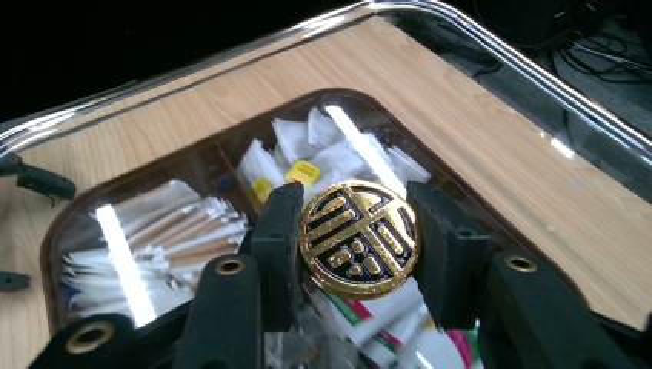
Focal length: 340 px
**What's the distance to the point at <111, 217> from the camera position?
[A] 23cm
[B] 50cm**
[A] 23cm

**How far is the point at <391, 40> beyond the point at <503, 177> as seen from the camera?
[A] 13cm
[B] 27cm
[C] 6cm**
[A] 13cm

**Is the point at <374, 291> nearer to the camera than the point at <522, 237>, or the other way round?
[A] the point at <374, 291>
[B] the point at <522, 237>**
[A] the point at <374, 291>

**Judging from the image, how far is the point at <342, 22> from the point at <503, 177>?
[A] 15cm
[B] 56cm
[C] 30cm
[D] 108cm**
[C] 30cm

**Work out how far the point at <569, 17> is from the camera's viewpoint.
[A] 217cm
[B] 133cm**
[B] 133cm

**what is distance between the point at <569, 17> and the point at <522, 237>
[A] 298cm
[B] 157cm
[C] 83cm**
[B] 157cm

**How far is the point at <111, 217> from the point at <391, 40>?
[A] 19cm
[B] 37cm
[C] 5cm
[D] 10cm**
[B] 37cm

